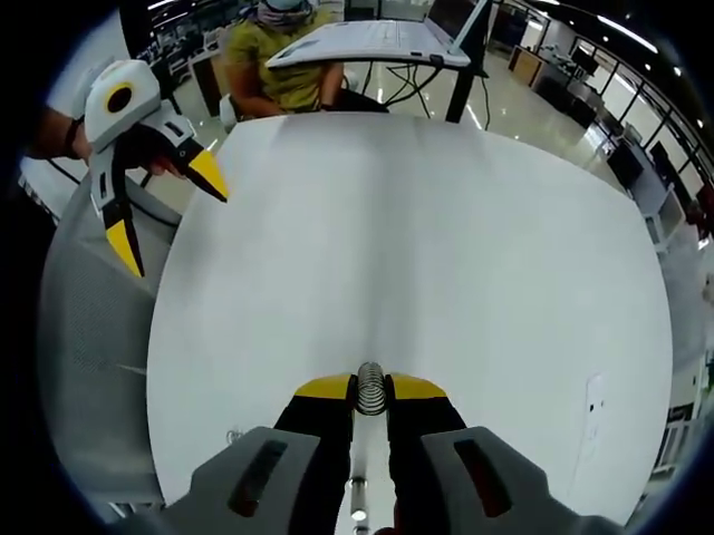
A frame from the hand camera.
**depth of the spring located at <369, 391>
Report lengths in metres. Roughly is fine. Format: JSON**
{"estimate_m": 0.10}

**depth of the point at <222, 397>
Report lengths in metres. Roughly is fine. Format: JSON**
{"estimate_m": 0.18}

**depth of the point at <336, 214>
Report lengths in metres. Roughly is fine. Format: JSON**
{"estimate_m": 0.26}

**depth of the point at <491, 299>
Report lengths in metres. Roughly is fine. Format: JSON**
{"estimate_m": 0.23}

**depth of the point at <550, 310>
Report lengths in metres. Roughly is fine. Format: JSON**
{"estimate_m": 0.23}

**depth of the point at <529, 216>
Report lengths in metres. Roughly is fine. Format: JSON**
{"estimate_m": 0.28}

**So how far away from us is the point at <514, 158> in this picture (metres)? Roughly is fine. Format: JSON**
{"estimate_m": 0.33}

